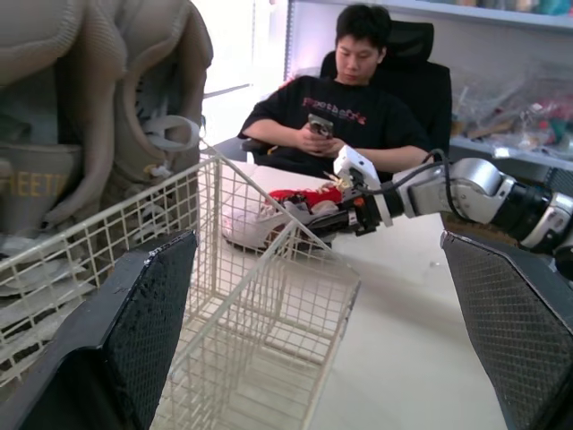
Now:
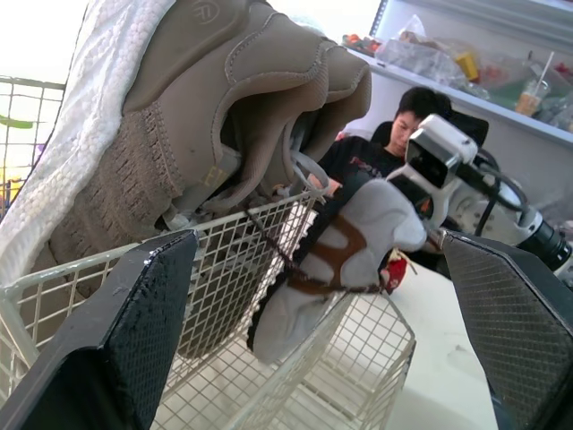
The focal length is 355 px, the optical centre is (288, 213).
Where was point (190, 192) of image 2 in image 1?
[13, 210]
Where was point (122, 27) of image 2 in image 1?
out of view
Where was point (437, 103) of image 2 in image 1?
[374, 18]
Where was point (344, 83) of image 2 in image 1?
[162, 33]
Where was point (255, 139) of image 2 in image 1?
[84, 126]
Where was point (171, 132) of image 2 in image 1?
out of view
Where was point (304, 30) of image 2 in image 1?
out of view
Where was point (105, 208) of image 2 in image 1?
out of view
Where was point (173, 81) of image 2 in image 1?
out of view
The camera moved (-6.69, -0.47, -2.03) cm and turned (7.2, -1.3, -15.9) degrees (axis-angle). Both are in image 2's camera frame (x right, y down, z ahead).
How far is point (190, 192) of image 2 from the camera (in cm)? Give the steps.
Match in image 1: (13, 210)
Lens distortion: small
Without the rotation = (13, 210) rotated by (-7.2, 1.3, 15.9) degrees = (32, 181)
Shift in x = 32 - 190 = -158 px
Pixels from centre = 32 - 288 = -256 px
Depth = (focal length · move right - pixels from centre · move ahead) / shift = (355 · (-6.69) - (-256) · (-2.03)) / (-158) = (-2374.95 - 519.68) / (-158) = -2894.63 / (-158) = 18.3 cm
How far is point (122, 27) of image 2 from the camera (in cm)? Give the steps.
Match in image 1: out of view, so can't triangulate
Depth ≈ 16.3 cm
